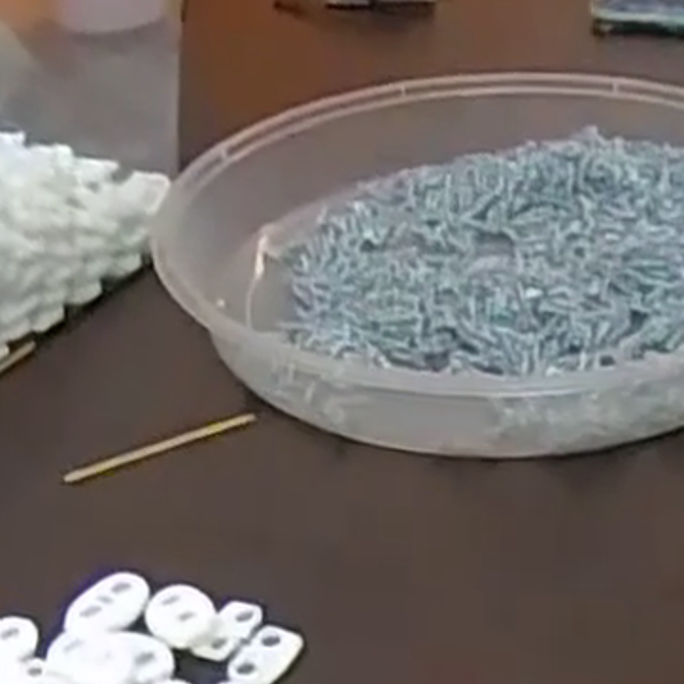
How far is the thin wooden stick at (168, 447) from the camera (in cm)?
41.7
